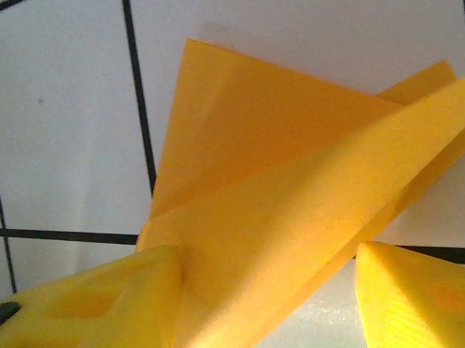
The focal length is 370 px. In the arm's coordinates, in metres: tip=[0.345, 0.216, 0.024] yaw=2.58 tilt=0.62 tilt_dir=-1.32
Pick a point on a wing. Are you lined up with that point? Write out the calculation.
Wing: at (287, 180)
Going straight down, the gripper lands at: (267, 263)
Gap right in the picture: about 0.005 m
Gap up in the picture: about 0.021 m
Picture right, in the arm's axes = (cos(yaw), sin(yaw)) = (cos(2.58), sin(2.58)) = (-0.846, 0.533)
Picture up, in the arm's axes = (-sin(yaw), cos(yaw)) = (-0.533, -0.846)
Move = gap right * picture right + gap up * picture up = 0.005 * (-0.846, 0.533) + 0.021 * (-0.533, -0.846) = (-0.015, -0.015) m
Target = tip + move = (0.345, 0.216) + (-0.015, -0.015) = (0.330, 0.201) m
Distance to move = sqrt((-0.015)^2 + (-0.015)^2) = 0.021 m
Lined up (within 0.02 m)? 0.021 >= 0.02, so no
